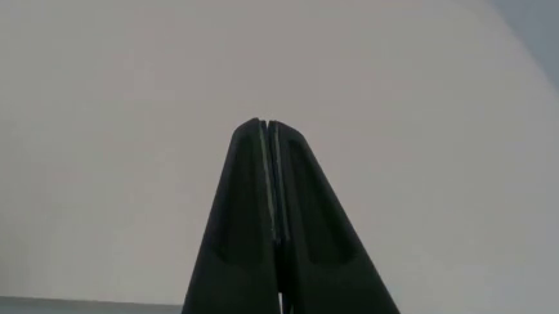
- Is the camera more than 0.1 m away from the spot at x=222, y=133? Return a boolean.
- true
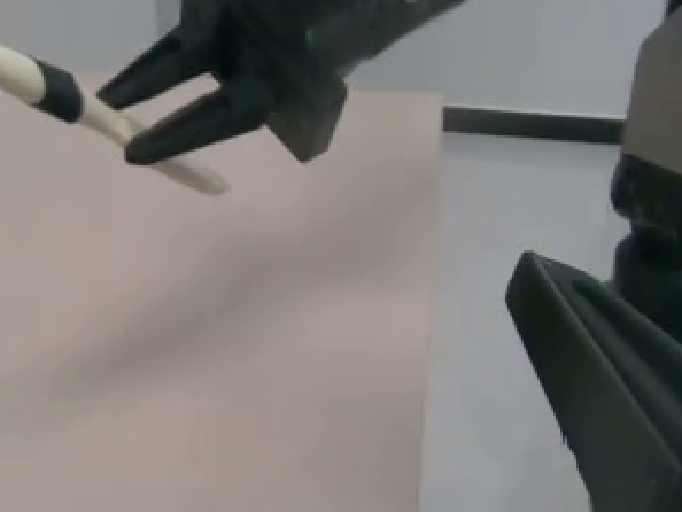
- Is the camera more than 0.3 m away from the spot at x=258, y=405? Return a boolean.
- true
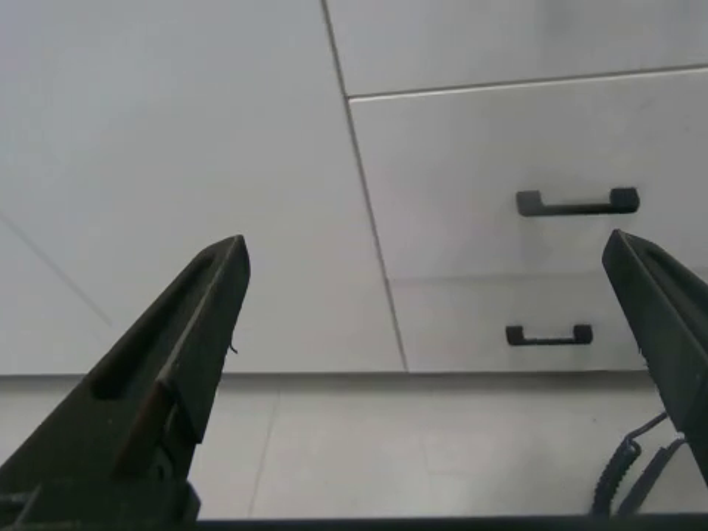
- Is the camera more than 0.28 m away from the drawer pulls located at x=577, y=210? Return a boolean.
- true
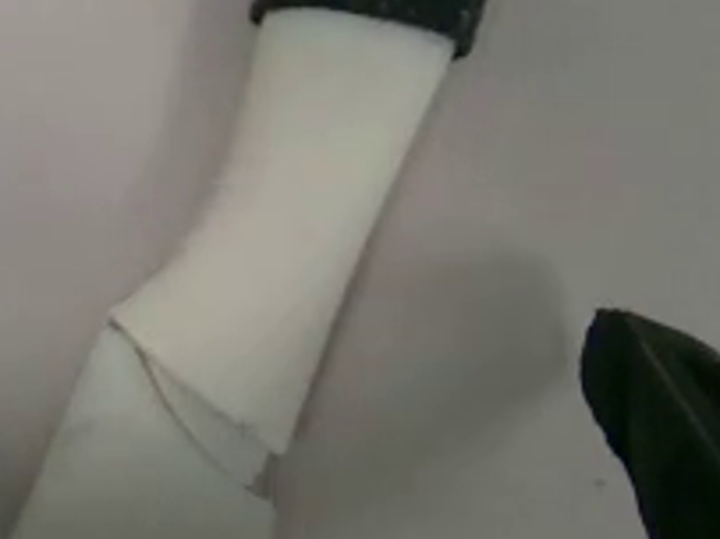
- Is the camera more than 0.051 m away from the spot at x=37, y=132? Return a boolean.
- true
